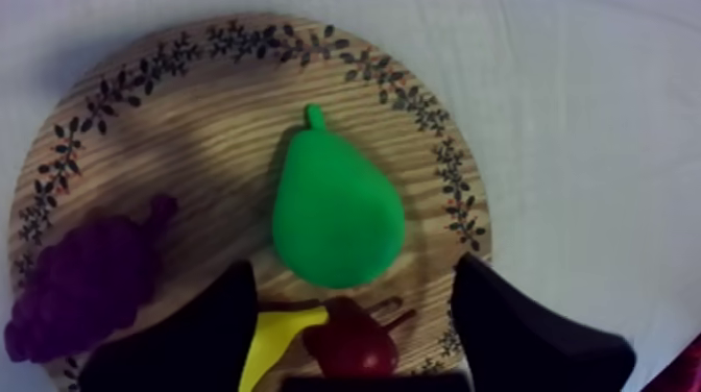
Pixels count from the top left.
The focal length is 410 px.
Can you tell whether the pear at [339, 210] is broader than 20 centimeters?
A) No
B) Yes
A)

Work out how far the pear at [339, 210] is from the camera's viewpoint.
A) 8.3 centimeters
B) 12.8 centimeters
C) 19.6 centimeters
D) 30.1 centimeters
C)

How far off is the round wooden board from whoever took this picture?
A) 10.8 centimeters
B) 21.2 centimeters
B)

